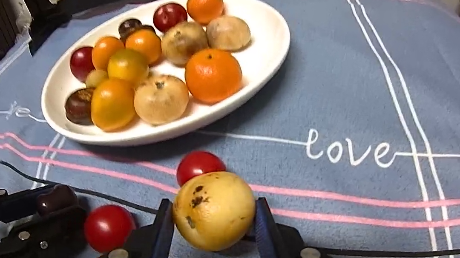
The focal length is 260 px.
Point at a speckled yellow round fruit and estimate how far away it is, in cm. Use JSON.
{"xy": [213, 208], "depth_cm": 10.2}
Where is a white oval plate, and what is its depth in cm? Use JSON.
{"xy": [262, 47], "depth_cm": 23.8}
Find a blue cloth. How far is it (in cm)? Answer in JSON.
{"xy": [388, 124], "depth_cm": 16.4}
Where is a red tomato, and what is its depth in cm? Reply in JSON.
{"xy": [108, 225], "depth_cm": 13.5}
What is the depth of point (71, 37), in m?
0.374
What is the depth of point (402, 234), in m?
0.118
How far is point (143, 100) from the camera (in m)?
0.181
